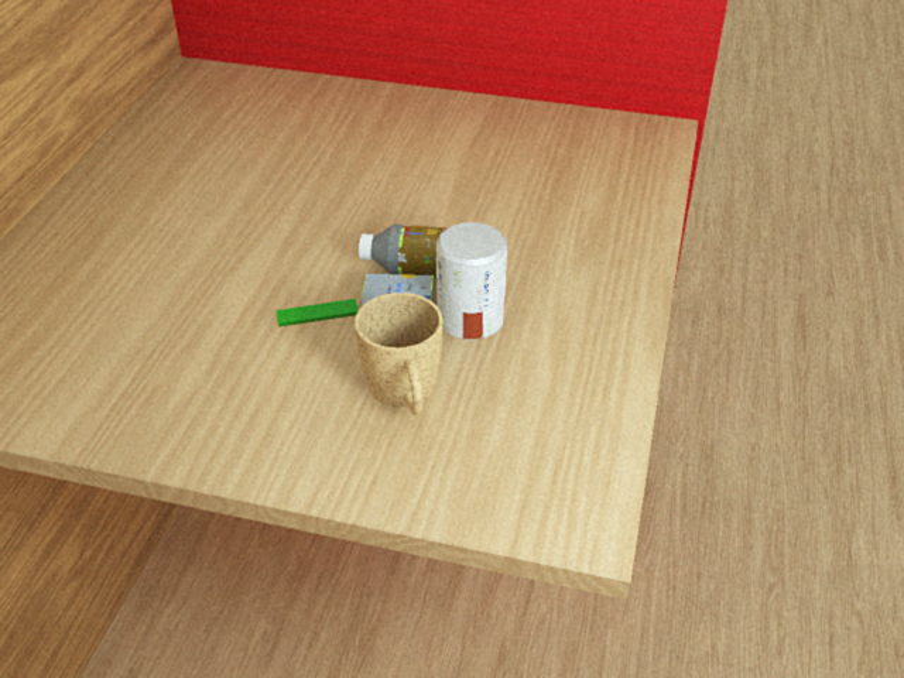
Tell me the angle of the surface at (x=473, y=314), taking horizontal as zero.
About 90 degrees
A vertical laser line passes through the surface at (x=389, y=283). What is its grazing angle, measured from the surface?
About 90 degrees
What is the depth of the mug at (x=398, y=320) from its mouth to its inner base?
About 8 cm
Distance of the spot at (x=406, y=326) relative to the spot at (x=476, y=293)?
About 8 cm
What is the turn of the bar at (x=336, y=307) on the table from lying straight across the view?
About 13 degrees
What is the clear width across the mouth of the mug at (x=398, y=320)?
About 8 cm
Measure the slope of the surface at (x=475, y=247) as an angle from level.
About 0 degrees
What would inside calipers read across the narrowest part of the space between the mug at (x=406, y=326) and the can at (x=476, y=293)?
About 4 cm
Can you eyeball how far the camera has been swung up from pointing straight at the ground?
About 48 degrees
